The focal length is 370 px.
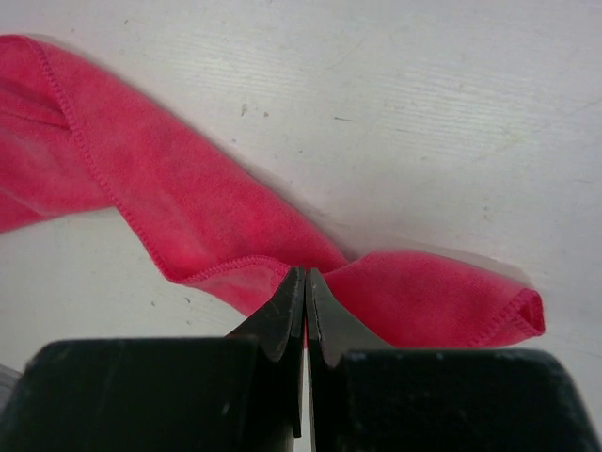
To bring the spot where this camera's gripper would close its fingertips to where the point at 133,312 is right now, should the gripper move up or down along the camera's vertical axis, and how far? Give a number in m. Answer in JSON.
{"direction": "down", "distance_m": 0.045}

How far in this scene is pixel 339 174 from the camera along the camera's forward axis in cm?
22.3

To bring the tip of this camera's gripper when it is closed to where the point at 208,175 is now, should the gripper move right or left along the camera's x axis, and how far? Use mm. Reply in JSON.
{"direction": "left", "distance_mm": 59}

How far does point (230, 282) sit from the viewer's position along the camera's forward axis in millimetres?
227

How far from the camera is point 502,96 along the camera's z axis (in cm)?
19.2

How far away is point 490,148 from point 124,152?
214 mm

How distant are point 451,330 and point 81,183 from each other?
248 mm

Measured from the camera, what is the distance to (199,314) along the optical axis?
0.27m

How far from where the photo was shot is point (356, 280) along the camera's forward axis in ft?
0.67

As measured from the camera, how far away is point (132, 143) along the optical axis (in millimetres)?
227

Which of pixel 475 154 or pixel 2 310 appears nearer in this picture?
pixel 475 154

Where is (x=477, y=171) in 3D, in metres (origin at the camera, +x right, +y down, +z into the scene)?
(0.093, -0.033, 0.203)

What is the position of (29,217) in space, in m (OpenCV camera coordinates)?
(-0.220, -0.012, 0.288)

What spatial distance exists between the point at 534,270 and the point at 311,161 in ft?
0.47

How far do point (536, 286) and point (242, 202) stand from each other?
6.90 inches

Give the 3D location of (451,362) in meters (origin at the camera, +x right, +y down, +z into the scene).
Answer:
(0.013, 0.012, 0.033)

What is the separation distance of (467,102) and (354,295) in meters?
0.12

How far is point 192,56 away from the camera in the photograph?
0.764 feet

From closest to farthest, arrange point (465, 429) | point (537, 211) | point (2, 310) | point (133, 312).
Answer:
point (465, 429)
point (537, 211)
point (133, 312)
point (2, 310)

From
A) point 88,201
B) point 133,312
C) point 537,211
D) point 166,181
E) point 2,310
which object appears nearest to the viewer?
point 537,211

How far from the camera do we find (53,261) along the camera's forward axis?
0.980 ft

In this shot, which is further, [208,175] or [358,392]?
[208,175]

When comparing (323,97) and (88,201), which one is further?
(88,201)

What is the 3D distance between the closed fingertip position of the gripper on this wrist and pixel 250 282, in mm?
81

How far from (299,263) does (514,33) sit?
16.6 cm

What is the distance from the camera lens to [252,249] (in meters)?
0.22

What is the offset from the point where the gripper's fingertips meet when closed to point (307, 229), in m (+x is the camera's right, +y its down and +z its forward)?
(0.001, -0.019, 0.069)
